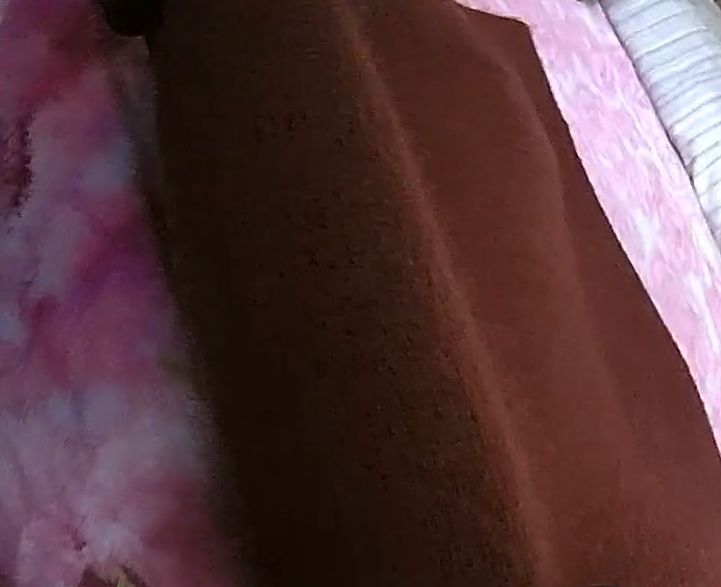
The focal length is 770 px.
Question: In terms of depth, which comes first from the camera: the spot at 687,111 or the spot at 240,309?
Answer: the spot at 240,309

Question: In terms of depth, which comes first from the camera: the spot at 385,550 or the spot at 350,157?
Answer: the spot at 385,550

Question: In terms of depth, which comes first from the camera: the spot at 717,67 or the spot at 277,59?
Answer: the spot at 277,59

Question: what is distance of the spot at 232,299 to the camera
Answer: approx. 14.2 centimetres

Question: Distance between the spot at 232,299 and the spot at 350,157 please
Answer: approx. 3.4 centimetres

